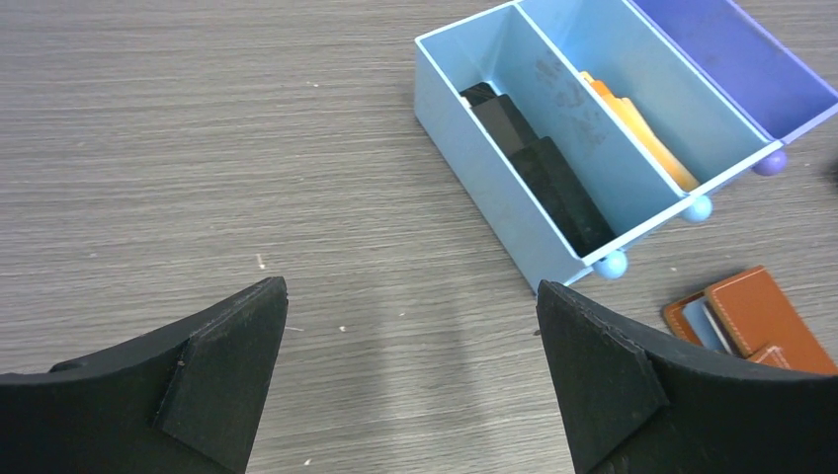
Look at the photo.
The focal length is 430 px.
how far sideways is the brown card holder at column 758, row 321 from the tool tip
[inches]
Right 8.1 inches.
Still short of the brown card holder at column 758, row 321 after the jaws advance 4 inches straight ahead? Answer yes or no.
No.
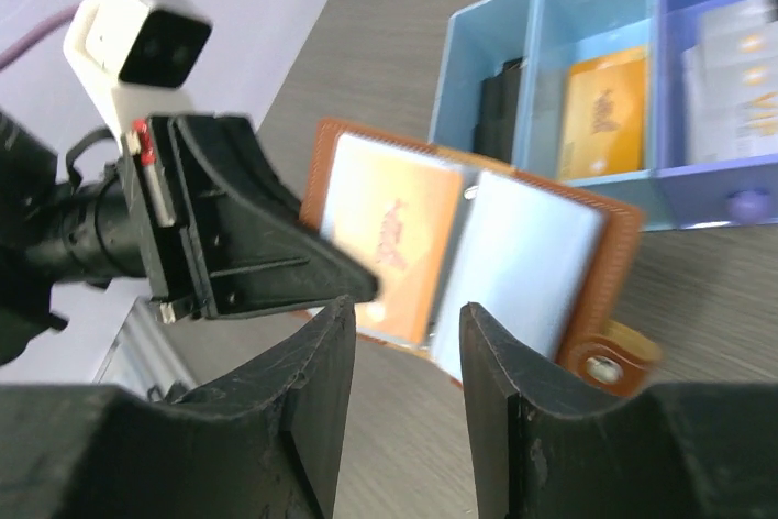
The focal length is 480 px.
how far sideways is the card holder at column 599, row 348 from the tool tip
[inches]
Right 2.8 inches.
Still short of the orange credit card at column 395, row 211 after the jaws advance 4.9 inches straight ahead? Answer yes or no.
No.
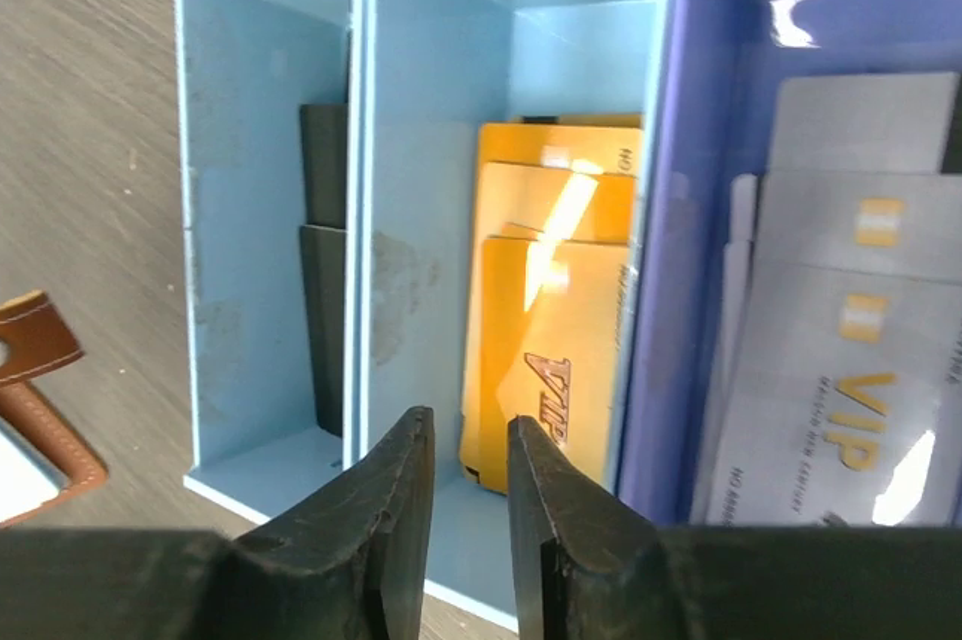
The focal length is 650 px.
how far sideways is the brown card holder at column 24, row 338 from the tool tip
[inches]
Left 4.9 inches.
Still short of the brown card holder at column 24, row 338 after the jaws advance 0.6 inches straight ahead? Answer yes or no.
Yes.
